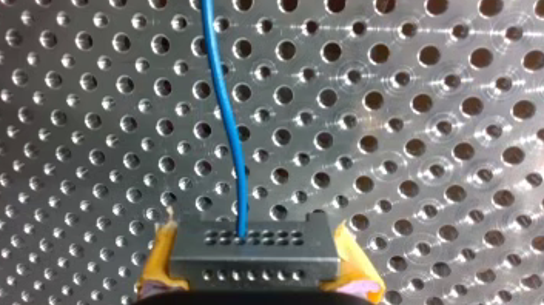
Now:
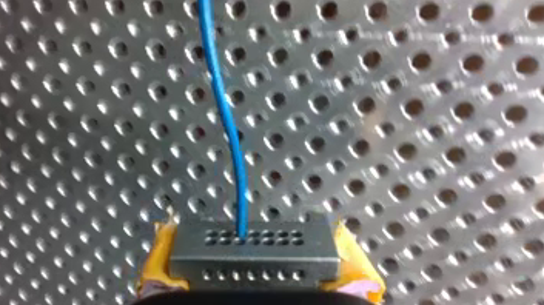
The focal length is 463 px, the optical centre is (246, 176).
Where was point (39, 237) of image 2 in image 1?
[42, 238]
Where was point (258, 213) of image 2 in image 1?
[264, 211]
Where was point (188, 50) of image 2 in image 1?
[194, 44]
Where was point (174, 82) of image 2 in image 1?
[179, 78]
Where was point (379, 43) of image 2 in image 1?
[387, 37]
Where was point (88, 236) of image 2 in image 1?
[93, 236]
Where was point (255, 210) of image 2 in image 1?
[261, 208]
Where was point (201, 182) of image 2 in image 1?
[207, 180]
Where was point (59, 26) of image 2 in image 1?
[60, 20]
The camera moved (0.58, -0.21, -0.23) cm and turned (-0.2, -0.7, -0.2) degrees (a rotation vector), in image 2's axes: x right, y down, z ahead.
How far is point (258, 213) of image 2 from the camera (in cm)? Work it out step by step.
Same point in image 1: (264, 211)
Lens distortion: small
With the camera's turn undone = (264, 211) rotated by (0.2, 0.7, 0.2) degrees = (270, 209)
Parallax in x = 270 − 258 = 12 px
Pixels from centre = 270 − 246 = 24 px
Depth = (focal length × move right − pixels from centre × move ahead) / parallax = (463 × 0.58 − 24 × (-0.23)) / 12 = (268.54 − (-5.52)) / 12 = 274.06 / 12 = 22.8 cm
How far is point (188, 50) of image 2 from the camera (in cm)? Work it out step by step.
Same point in image 1: (194, 44)
Lens distortion: small
With the camera's turn undone = (194, 44) rotated by (0.2, 0.7, 0.2) degrees = (200, 42)
Parallax in x = 200 − 188 = 12 px
Pixels from centre = 200 − 246 = -46 px
Depth = (focal length × move right − pixels from centre × move ahead) / parallax = (463 × 0.58 − (-46) × (-0.23)) / 12 = (268.54 − 10.58) / 12 = 257.96 / 12 = 21.5 cm
